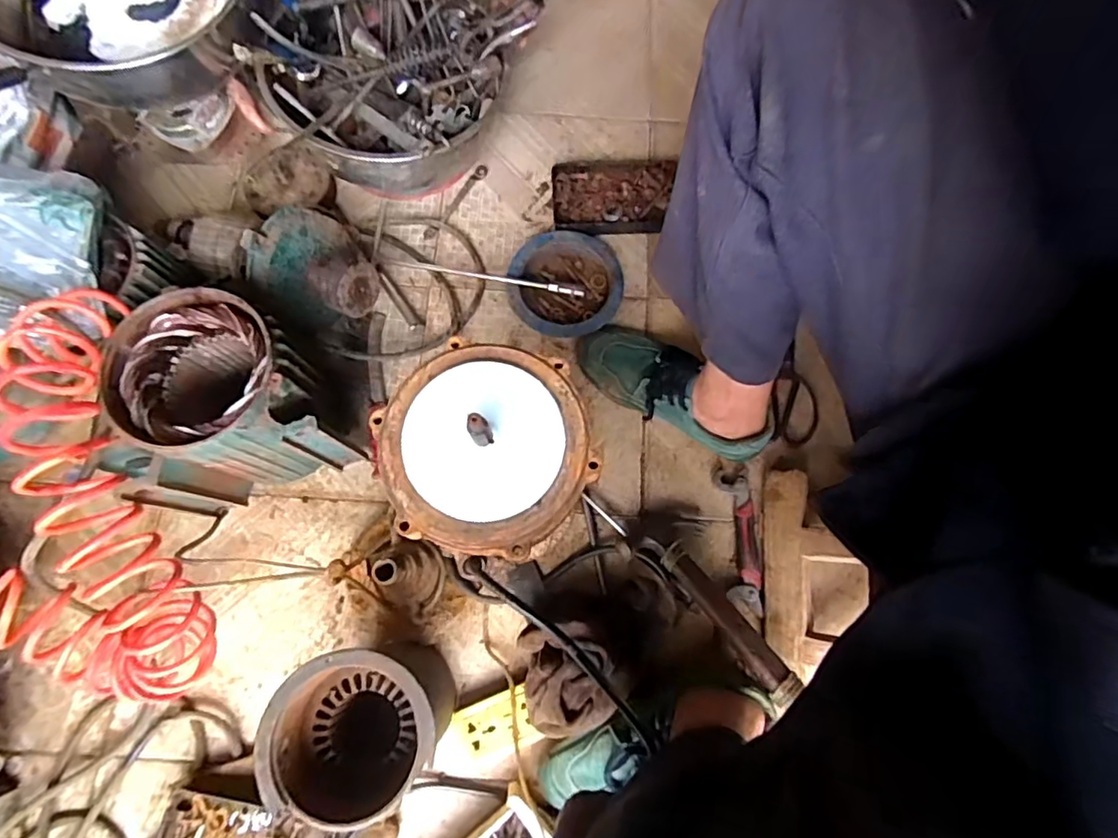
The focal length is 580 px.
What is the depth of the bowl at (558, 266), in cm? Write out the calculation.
Edge pixels: (506, 289), (624, 289)
True size parallel to the image plane ≈ 15.9 cm
Size in the image = 624 - 506 = 118 px
Distance = focal length × true size / size in the image = 580 × 15.9 / 118 = 78.2 cm
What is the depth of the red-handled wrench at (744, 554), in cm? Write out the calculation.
Edge pixels: (731, 462), (753, 626)
True size parallel to the image plane ≈ 20.2 cm
Size in the image = √((753 - 731)² + (626 - 462)²) = 165 px
Distance = focal length × true size / size in the image = 580 × 20.2 / 165 = 71.0 cm
